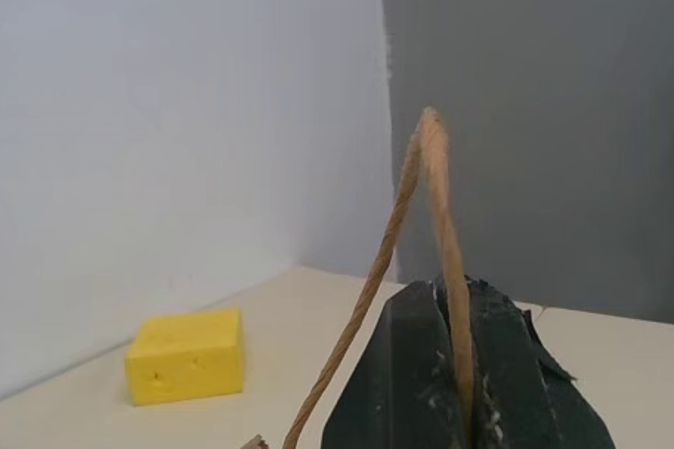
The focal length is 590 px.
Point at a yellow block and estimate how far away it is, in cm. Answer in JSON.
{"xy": [184, 355], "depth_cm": 51.8}
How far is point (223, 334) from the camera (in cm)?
54.2
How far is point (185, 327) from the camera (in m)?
0.564
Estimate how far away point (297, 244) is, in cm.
86.3
